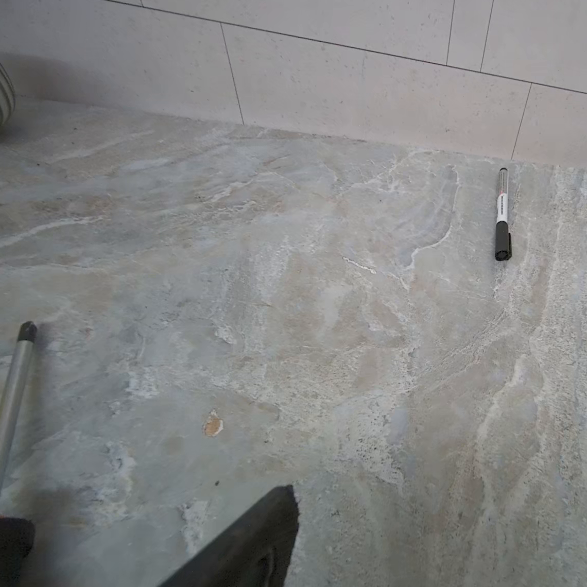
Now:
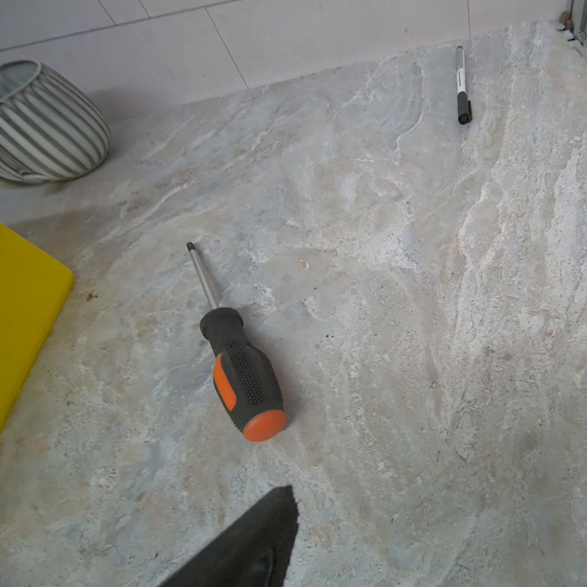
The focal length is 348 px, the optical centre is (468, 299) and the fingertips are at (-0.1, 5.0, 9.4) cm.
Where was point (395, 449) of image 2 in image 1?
out of view
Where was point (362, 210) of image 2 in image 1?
[340, 347]
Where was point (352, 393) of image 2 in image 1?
out of view
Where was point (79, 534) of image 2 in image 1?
out of view
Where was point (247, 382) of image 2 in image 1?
out of view
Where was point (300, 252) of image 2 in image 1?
[217, 396]
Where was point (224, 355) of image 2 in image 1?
out of view
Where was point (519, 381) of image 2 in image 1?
out of view
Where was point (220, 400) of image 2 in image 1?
out of view
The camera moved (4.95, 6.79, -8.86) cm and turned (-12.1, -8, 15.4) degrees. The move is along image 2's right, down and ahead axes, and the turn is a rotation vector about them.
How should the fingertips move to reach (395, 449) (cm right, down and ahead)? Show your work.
Same point in image 1: out of view, so can't triangulate
Estimated depth ≈ 19.4 cm
Right of the camera ≈ -4.1 cm
Down from the camera ≈ 7.8 cm
Offset = (right, down, depth) - fingertips = (-4.1, 7.8, 19.4) - (-0.1, 5.0, 9.4) = (-4.0, 2.8, 10.0) cm
Would closing now pinch that exact spot? no
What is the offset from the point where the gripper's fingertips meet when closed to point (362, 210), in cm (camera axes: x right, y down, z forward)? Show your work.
Same point in image 1: (340, 347)
Lens distortion: small, but non-square pixels can throw off triangulation
Estimated depth ≈ 29.3 cm
Right of the camera ≈ -9.0 cm
Down from the camera ≈ -7.0 cm
Offset = (right, down, depth) - fingertips = (-9.0, -7.0, 29.3) - (-0.1, 5.0, 9.4) = (-8.9, -12.0, 19.9) cm
Would closing now pinch that exact spot? no
